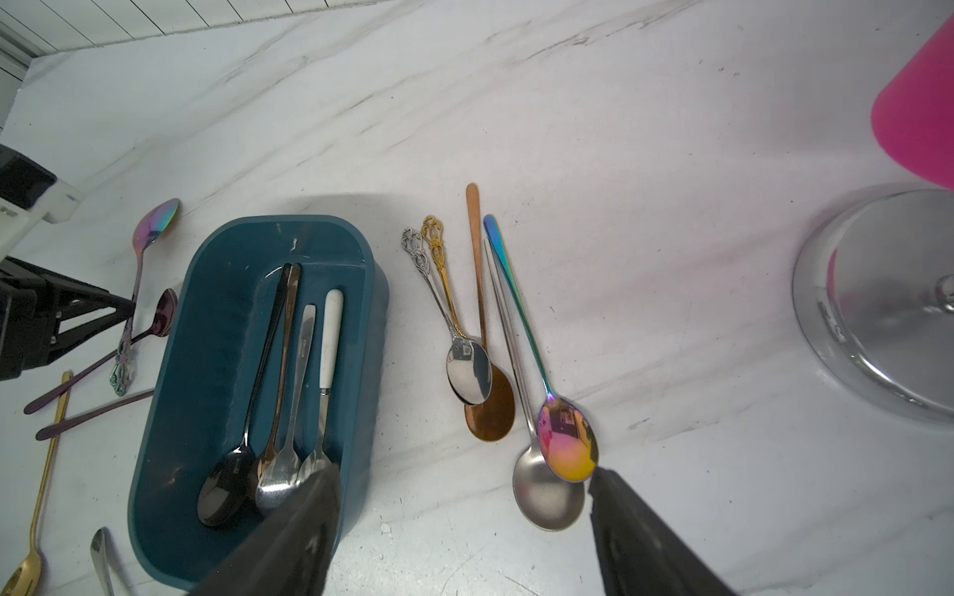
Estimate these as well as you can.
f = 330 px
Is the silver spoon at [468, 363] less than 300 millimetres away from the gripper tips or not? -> Yes
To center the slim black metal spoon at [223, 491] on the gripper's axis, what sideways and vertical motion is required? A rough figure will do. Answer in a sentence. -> To point right at the slim black metal spoon at [223, 491], I need to shift 192 millimetres left and 159 millimetres down.
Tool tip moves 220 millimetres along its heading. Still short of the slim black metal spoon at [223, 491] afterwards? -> No
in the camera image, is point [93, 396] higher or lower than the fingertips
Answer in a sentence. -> Point [93, 396] is higher in the camera image.
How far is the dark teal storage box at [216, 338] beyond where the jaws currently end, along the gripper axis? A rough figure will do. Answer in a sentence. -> Along the gripper's pointing direction, the dark teal storage box lies ahead of the fingertips by 184 millimetres.
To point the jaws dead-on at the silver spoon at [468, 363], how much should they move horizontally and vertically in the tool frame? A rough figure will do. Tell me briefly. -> Go 2 millimetres right and 71 millimetres down.
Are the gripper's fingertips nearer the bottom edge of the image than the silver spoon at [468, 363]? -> Yes.
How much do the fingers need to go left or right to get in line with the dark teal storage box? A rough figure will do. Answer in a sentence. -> The lateral move that lines the hand up with the dark teal storage box is 219 millimetres left.
